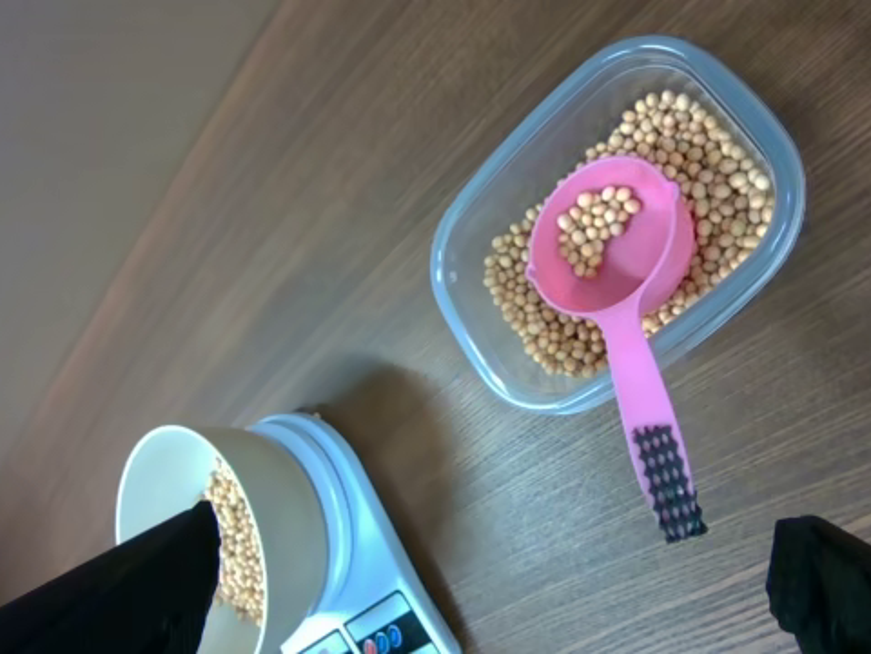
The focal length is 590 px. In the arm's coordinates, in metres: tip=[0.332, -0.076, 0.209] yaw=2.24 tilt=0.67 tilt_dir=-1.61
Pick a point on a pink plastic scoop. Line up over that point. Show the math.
Pink plastic scoop: pixel (652, 427)
Spot straight below the gripper: (740, 393)
Error right in the picture ≈ -0.018 m
Error up in the picture ≈ -0.005 m
Picture right, in the arm's axes = (cos(yaw), sin(yaw)) = (cos(2.24), sin(2.24)) = (-0.620, 0.784)
Picture up, in the arm's axes = (-sin(yaw), cos(yaw)) = (-0.784, -0.620)
Move = error right × picture right + error up × picture up = -0.018 × (-0.620, 0.784) + (-0.005) × (-0.784, -0.620) = (0.015, -0.011) m
New position = tip + move = (0.332, -0.076) + (0.015, -0.011) = (0.347, -0.087) m
Length of the move = √(0.015² + (-0.011)²) = 0.019 m
Lined up already (within 0.02 m)? 0.019 < 0.02, so yes
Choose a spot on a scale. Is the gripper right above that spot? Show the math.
Scale: pixel (374, 616)
Spot straight below the gripper: (740, 393)
Error right in the picture ≈ -0.226 m
Error up in the picture ≈ -0.165 m
Picture right, in the arm's axes = (cos(yaw), sin(yaw)) = (cos(2.24), sin(2.24)) = (-0.620, 0.784)
Picture up, in the arm's axes = (-sin(yaw), cos(yaw)) = (-0.784, -0.620)
Move = error right × picture right + error up × picture up = -0.226 × (-0.620, 0.784) + (-0.165) × (-0.784, -0.620) = (0.269, -0.075) m
New position = tip + move = (0.332, -0.076) + (0.269, -0.075) = (0.601, -0.151) m
Length of the move = √(0.269² + (-0.075)²) = 0.279 m
Lined up (within 0.02 m)? 0.279 ≥ 0.02, so no
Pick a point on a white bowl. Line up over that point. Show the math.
White bowl: pixel (169, 469)
Spot straight below the gripper: (740, 393)
Error right in the picture ≈ -0.369 m
Error up in the picture ≈ -0.074 m
Picture right, in the arm's axes = (cos(yaw), sin(yaw)) = (cos(2.24), sin(2.24)) = (-0.620, 0.784)
Picture up, in the arm's axes = (-sin(yaw), cos(yaw)) = (-0.784, -0.620)
Move = error right × picture right + error up × picture up = -0.369 × (-0.620, 0.784) + (-0.074) × (-0.784, -0.620) = (0.287, -0.243) m
New position = tip + move = (0.332, -0.076) + (0.287, -0.243) = (0.619, -0.319) m
Length of the move = √(0.287² + (-0.243)²) = 0.376 m
Lined up already (within 0.02 m)? 0.376 ≥ 0.02, so no
